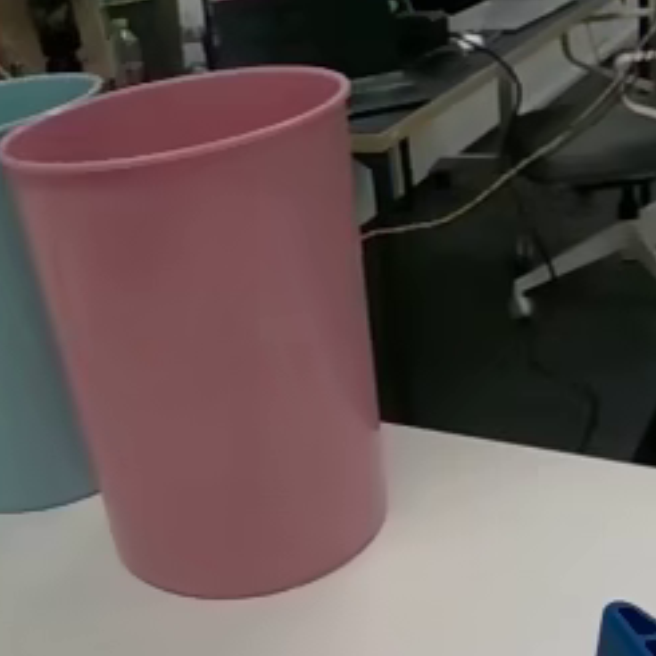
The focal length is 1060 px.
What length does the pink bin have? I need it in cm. About 26.7 centimeters.
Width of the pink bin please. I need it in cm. That'd be about 13.9 centimeters.
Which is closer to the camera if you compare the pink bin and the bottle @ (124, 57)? The nearer one is the pink bin.
